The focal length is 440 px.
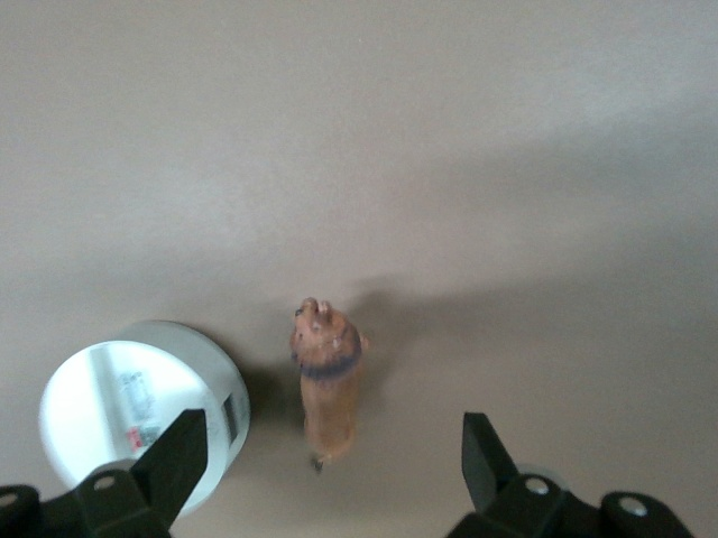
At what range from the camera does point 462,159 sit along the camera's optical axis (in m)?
0.239

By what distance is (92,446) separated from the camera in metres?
0.262

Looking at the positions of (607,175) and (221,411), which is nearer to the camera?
(607,175)

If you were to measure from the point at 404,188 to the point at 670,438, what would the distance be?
21.8 centimetres

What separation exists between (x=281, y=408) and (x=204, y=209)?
0.135 m

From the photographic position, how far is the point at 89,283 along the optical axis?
0.911 ft

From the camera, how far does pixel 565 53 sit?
0.223 meters

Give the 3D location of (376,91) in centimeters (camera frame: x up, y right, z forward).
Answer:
(10.0, 0.8, 23.6)

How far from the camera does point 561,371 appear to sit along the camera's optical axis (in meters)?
0.257

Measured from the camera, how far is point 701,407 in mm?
253

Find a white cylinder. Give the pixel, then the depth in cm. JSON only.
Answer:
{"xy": [140, 409], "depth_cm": 25.5}

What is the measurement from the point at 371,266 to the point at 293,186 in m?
0.065

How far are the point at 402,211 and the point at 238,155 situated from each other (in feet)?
0.328

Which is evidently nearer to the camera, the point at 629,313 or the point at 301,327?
the point at 301,327

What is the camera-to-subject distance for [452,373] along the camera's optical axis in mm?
264

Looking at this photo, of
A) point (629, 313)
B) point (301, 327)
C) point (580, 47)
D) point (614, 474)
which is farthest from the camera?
point (614, 474)

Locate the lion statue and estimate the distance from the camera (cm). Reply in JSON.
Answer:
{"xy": [327, 379], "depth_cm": 20.1}

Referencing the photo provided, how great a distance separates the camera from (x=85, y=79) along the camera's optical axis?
9.88 inches

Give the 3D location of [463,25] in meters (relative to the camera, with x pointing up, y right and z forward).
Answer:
(0.130, 0.053, 0.225)
